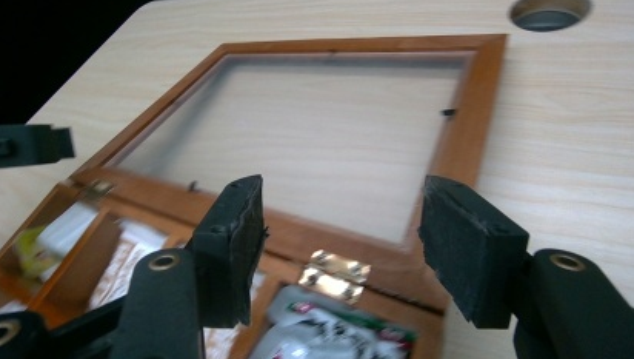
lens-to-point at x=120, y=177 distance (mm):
218
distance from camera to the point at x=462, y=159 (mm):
157
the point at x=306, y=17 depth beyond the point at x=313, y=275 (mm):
208
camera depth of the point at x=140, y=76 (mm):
389
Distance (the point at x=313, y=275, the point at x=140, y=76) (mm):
364
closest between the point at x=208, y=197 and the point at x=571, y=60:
point at x=208, y=197
